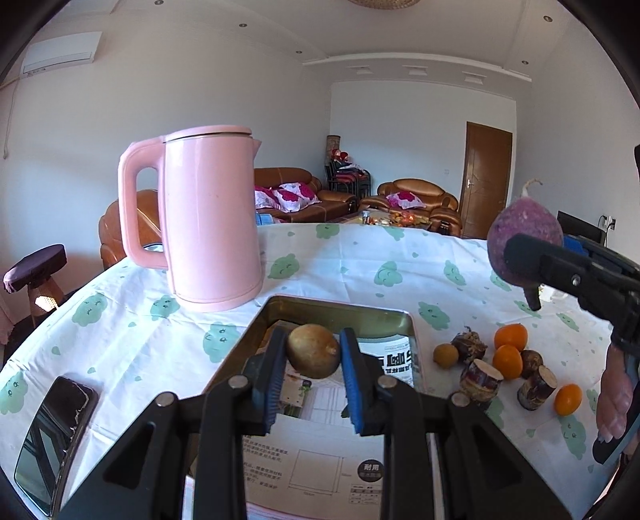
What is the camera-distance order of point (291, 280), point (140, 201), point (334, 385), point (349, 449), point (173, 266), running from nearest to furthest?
1. point (349, 449)
2. point (334, 385)
3. point (173, 266)
4. point (291, 280)
5. point (140, 201)

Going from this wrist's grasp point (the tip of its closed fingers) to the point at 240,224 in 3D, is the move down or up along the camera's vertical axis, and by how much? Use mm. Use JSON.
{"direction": "up", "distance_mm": 96}

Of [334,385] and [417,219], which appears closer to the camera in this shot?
[334,385]

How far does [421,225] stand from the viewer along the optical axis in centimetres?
218.7

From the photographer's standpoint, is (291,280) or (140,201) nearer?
(291,280)

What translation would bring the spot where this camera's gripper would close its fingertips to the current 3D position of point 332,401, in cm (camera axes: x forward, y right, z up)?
(5.5, 1.7, -7.3)

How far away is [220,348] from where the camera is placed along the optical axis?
23.8cm

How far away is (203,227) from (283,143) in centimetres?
363.2

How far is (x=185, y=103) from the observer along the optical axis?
184.0cm

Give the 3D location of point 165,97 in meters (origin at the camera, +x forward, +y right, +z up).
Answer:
(1.618, -1.464, 1.751)

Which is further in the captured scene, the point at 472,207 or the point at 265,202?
the point at 472,207

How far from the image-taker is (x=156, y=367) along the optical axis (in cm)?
19.8

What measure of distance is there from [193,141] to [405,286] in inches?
14.40

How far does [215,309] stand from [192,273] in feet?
0.180

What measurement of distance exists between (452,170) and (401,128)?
45.80 inches

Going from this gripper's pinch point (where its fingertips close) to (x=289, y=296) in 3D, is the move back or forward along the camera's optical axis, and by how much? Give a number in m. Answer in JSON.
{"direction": "forward", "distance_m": 0.125}

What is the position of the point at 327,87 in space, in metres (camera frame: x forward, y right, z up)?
(3.768, 0.278, 3.644)

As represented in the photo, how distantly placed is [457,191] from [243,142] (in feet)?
14.284

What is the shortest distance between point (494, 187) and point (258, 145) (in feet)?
14.762

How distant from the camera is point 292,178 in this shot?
3233mm

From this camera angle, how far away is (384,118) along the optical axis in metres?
3.676

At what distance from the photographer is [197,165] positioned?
233 mm

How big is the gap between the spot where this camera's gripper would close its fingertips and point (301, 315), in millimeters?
133

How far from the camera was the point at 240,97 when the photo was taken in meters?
2.389

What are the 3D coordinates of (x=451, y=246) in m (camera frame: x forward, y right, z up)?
(0.444, 0.284, 0.056)

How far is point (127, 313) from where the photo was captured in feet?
0.862

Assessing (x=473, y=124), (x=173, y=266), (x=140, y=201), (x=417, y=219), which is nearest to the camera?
(x=173, y=266)
